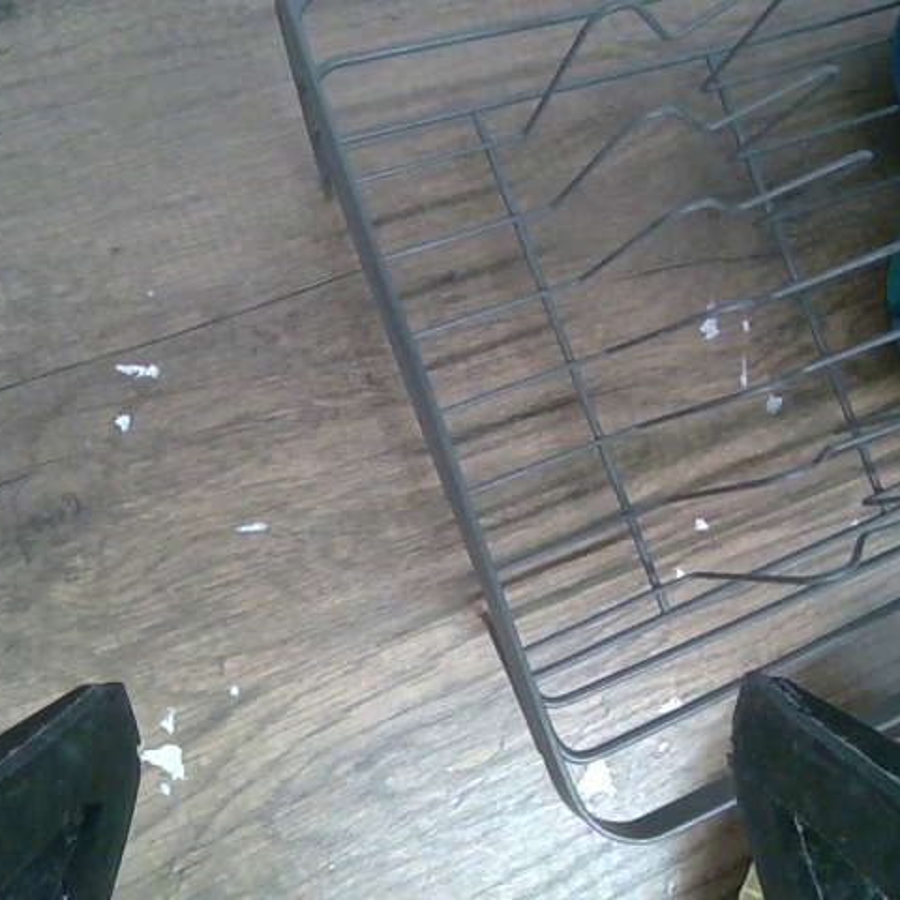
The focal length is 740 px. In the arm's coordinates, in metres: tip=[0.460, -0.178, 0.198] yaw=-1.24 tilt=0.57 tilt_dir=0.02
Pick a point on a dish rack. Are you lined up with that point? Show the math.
Dish rack: pixel (623, 214)
Going straight down, the gripper lands at: (337, 601)
Gap right in the picture: about 0.119 m
Gap up in the picture: about 0.160 m
Picture right, in the arm's axes = (cos(yaw), sin(yaw)) = (cos(-1.24), sin(-1.24)) = (0.325, -0.946)
Picture up, in the arm's axes = (-sin(yaw), cos(yaw)) = (0.946, 0.325)
Move = gap right * picture right + gap up * picture up = 0.119 * (0.325, -0.946) + 0.160 * (0.946, 0.325) = (0.190, -0.061) m
New position = tip + move = (0.460, -0.178) + (0.190, -0.061) = (0.650, -0.239) m
Length of the move = sqrt(0.190^2 + (-0.061)^2) = 0.200 m
Lined up (within 0.02 m)? 0.200 >= 0.02, so no
